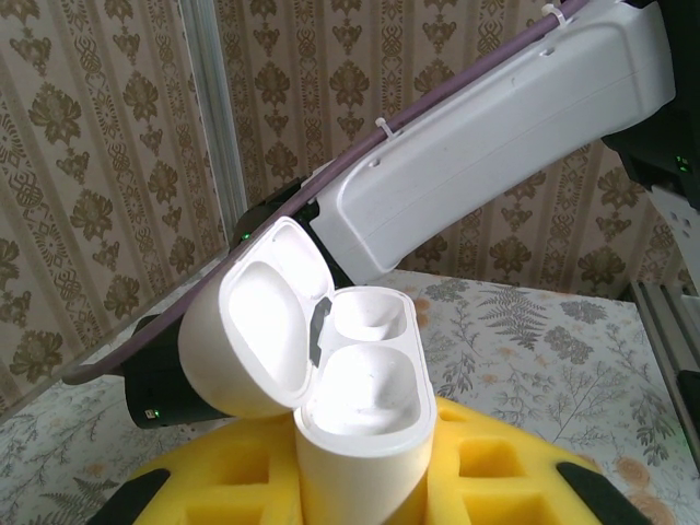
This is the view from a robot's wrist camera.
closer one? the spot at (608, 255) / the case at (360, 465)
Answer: case at (360, 465)
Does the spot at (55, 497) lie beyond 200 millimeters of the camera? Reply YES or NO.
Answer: YES
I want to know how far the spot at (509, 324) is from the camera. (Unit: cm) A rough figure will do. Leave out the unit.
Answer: 60
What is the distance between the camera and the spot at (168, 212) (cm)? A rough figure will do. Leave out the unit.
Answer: 73
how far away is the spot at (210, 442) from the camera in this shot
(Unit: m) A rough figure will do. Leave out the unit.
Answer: 0.07
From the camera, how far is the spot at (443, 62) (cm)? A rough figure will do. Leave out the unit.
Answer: 62
